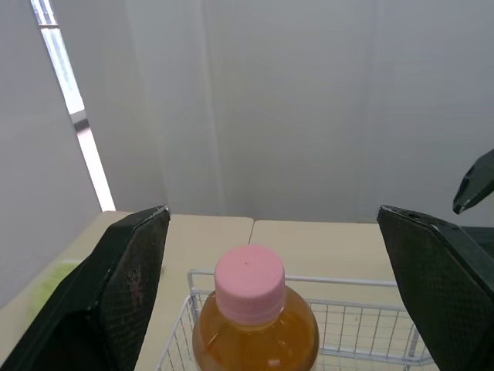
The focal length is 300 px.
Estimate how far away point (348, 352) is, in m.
0.343
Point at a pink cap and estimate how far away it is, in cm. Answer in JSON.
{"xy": [249, 272], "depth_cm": 11.6}
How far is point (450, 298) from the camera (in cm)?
6.6
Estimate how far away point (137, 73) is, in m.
0.711
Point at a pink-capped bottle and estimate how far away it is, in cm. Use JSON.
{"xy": [256, 325], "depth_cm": 11.4}
